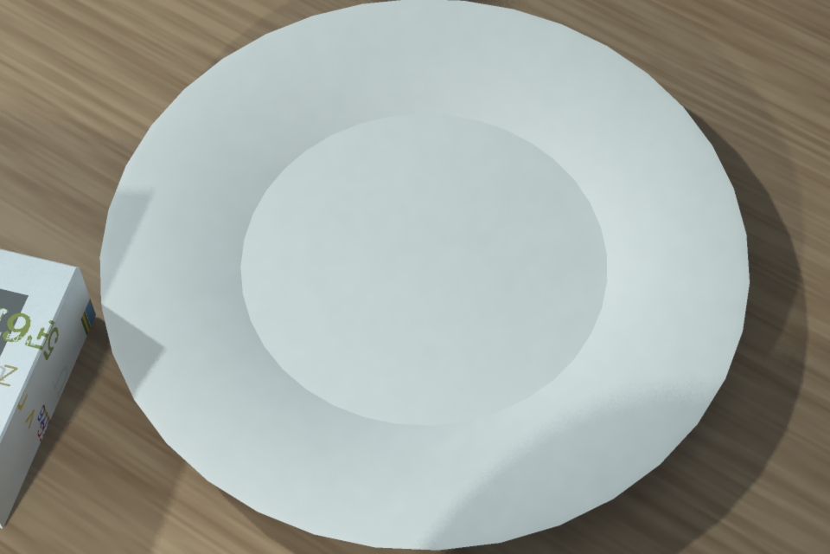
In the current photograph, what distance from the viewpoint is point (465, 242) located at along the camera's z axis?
0.602 m

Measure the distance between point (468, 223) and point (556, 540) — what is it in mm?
129

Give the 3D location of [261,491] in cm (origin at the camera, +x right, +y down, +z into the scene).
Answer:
(-5.2, 7.2, 54.0)

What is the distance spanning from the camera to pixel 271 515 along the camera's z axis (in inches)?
21.04

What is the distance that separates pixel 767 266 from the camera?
1.970 ft

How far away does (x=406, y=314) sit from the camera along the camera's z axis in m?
0.586

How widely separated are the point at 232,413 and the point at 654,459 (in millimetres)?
146

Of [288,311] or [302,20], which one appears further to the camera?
[302,20]

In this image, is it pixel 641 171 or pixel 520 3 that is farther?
pixel 520 3

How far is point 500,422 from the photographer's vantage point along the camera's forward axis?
56.1cm

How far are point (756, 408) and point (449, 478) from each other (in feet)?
0.377

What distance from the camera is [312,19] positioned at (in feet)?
2.122

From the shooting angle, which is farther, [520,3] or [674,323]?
[520,3]

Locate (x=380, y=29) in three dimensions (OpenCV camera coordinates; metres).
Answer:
(-0.014, -0.099, 0.645)

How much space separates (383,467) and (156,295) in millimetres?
107

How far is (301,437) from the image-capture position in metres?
0.554

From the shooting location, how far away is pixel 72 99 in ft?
2.115
